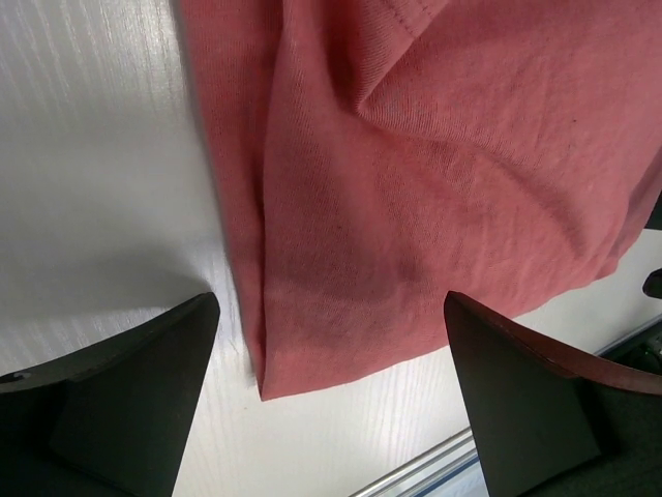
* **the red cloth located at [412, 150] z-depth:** 13.9 cm
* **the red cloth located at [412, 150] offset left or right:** Right: 3.2 cm
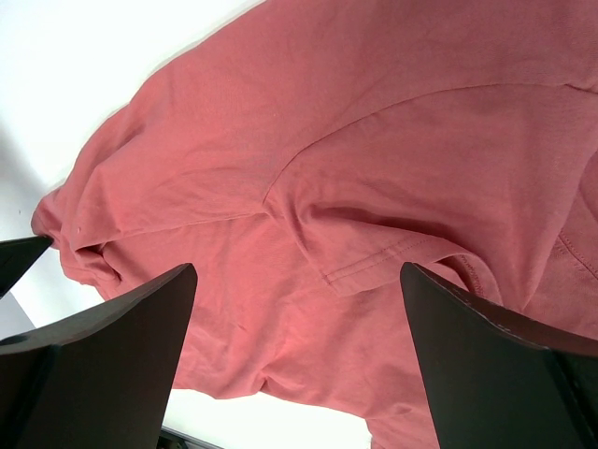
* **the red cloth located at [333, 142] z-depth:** 24.0 cm
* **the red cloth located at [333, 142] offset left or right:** Right: 2.3 cm
